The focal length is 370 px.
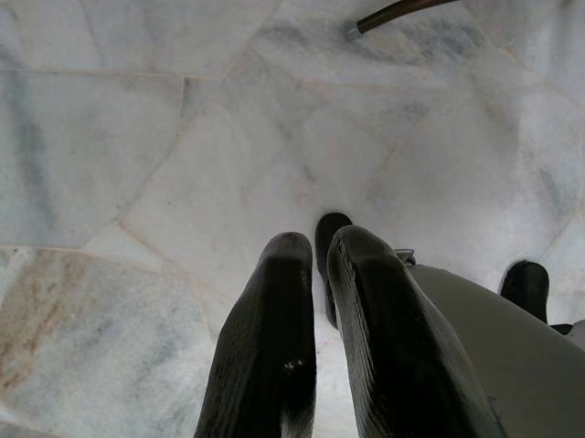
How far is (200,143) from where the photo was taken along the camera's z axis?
65.9cm

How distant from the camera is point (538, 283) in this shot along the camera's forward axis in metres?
0.645

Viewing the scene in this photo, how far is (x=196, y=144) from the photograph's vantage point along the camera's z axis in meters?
0.659

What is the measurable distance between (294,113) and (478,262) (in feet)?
1.371

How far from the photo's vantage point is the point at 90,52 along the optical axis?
66.9 cm

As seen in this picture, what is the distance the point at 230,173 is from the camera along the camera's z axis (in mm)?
657

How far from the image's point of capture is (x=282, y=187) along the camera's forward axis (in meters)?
0.655

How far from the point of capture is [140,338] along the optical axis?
25.72 inches

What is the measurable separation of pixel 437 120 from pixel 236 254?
42.6cm

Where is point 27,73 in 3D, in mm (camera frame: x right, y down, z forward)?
(-491, -262, 673)

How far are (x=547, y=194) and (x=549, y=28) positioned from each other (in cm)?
29.7

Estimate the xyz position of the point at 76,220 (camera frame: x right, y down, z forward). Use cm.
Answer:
(-39.5, 0.6, 66.1)

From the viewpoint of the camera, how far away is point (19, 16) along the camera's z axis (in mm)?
677

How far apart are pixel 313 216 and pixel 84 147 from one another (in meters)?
0.430

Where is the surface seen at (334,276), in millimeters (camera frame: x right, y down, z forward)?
(9, 15, 94)

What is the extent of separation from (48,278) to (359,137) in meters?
0.609

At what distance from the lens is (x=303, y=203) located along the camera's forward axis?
654mm

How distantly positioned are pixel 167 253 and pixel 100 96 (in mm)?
310
